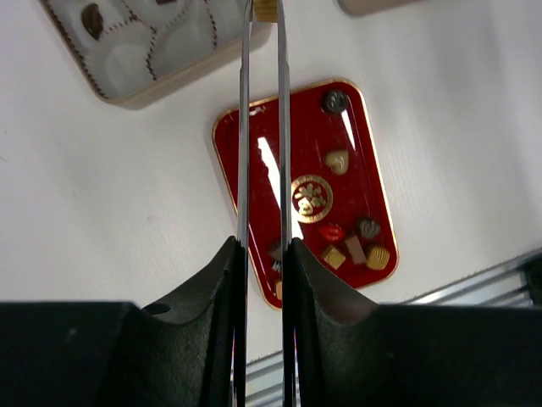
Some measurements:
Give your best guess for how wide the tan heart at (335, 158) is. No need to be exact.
In reality, the tan heart at (335, 158) is 0.03 m wide.
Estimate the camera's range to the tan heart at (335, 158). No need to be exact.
By my estimate, the tan heart at (335, 158) is 0.37 m from the camera.
